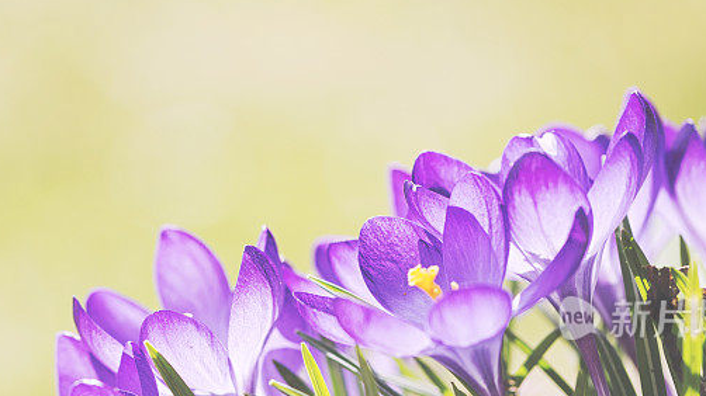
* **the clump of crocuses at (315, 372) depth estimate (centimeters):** 36
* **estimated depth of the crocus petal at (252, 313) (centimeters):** 35
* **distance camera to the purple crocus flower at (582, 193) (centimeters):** 32
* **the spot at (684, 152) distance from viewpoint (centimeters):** 37
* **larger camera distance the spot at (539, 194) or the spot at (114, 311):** spot at (114, 311)
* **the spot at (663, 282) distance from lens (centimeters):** 35
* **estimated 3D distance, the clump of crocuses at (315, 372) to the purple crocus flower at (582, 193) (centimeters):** 8
